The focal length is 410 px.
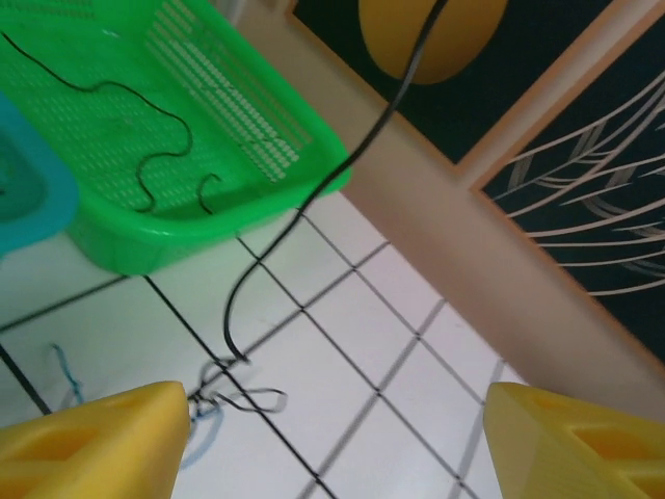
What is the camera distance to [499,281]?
0.531 metres

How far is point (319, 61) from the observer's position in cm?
56.2

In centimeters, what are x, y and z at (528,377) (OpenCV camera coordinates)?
(26.7, 17.0, 55.1)

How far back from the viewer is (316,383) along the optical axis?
0.335 m

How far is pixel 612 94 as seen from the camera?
0.410 metres

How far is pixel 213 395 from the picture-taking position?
0.283 metres

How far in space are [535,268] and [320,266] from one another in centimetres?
27.3

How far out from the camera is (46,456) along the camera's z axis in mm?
70

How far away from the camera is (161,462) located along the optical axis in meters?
0.082

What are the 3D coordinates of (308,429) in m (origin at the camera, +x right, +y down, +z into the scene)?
(-0.017, 0.132, 0.305)

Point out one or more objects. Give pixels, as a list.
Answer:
- green mesh basket (260,135)
- loose black cable (189,132)
- single black strand (301,207)

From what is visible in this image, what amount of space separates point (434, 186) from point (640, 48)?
242 mm

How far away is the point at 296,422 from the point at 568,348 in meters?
0.386

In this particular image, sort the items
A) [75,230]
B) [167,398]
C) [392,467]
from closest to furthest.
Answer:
[167,398] < [75,230] < [392,467]

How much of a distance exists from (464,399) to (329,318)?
167mm

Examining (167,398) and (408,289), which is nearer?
(167,398)

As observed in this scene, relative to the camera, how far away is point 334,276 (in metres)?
0.431

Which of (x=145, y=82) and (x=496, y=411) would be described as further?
(x=145, y=82)
